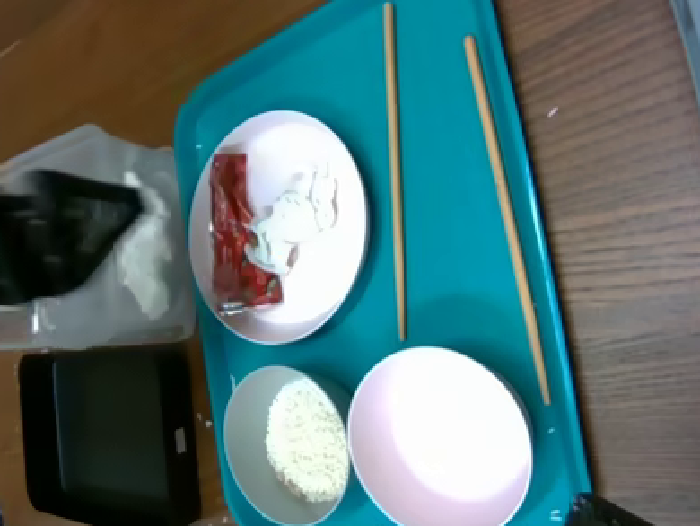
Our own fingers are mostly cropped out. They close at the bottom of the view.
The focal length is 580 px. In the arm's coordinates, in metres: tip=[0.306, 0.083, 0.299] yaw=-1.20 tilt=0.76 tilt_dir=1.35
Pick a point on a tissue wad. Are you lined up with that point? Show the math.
Tissue wad: at (295, 223)
Where the gripper would land if lowered vertically: (609, 357)
Gap right in the image ≈ -0.228 m
Gap up in the image ≈ 0.093 m
Image right, in the arm's axes = (cos(yaw), sin(yaw)) = (cos(-1.20), sin(-1.20)) = (0.362, -0.932)
Image up, in the arm's axes = (-sin(yaw), cos(yaw)) = (0.932, 0.362)
Move = gap right · image right + gap up · image up = -0.228 · (0.362, -0.932) + 0.093 · (0.932, 0.362) = (0.004, 0.246) m
Goal = tip + move = (0.306, 0.083) + (0.004, 0.246) = (0.310, 0.329) m
Distance to move = √(0.004² + 0.246²) = 0.246 m
Lined up (within 0.02 m)? 0.246 ≥ 0.02, so no
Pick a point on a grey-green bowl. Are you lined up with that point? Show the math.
Grey-green bowl: at (248, 420)
Where the gripper would land if lowered vertically: (609, 357)
Gap right in the image ≈ -0.264 m
Gap up in the image ≈ -0.071 m
Image right, in the arm's axes = (cos(yaw), sin(yaw)) = (cos(-1.20), sin(-1.20)) = (0.362, -0.932)
Image up, in the arm's axes = (-sin(yaw), cos(yaw)) = (0.932, 0.362)
Move = gap right · image right + gap up · image up = -0.264 · (0.362, -0.932) + (-0.071) · (0.932, 0.362) = (-0.162, 0.220) m
Goal = tip + move = (0.306, 0.083) + (-0.162, 0.220) = (0.144, 0.303) m
Distance to move = √((-0.162)² + 0.220²) = 0.273 m
Lined up (within 0.02 m)? 0.273 ≥ 0.02, so no
